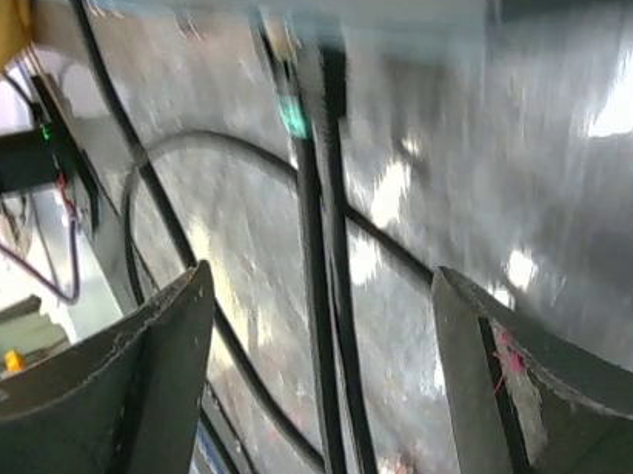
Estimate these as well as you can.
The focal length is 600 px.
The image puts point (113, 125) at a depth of 17.5 inches.
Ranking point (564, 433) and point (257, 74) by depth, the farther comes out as point (257, 74).
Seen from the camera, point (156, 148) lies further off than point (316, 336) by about 7.2 inches.
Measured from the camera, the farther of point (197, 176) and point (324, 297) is point (197, 176).
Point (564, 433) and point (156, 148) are 13.2 inches apart.
